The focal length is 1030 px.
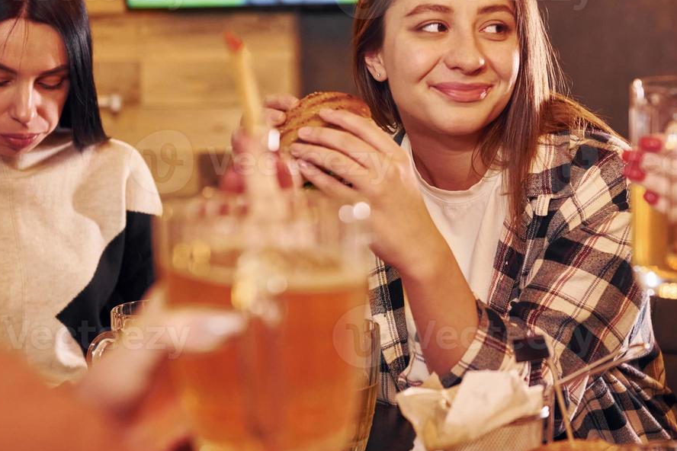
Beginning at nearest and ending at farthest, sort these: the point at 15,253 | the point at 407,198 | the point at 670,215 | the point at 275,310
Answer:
1. the point at 275,310
2. the point at 670,215
3. the point at 407,198
4. the point at 15,253

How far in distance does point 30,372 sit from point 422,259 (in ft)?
3.04

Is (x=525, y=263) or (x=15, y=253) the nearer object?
(x=525, y=263)

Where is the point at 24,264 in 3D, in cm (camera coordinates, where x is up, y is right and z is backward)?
(-8, -65, -219)

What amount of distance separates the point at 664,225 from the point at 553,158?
2.89ft

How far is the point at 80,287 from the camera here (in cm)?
220

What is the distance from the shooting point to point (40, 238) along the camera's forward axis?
2.22 metres

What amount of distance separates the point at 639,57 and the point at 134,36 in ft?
7.15

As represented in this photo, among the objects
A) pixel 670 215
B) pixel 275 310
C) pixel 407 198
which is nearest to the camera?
pixel 275 310

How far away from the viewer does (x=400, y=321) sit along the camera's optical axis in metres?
1.71

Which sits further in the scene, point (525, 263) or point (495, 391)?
point (525, 263)

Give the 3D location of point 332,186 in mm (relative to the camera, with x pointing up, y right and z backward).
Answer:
(52, -7, -1357)

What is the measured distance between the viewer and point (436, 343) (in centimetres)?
139

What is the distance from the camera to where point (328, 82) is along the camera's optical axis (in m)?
4.36

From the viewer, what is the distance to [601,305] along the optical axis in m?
1.49

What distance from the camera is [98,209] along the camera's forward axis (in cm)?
229

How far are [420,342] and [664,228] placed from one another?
1.96 feet

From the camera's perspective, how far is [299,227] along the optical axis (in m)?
0.55

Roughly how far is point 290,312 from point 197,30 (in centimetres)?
388

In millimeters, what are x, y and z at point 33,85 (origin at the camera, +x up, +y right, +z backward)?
(270, -585, -2015)

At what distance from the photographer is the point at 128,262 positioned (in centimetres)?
230

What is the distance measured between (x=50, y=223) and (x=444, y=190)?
0.87 meters

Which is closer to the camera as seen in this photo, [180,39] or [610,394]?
[610,394]
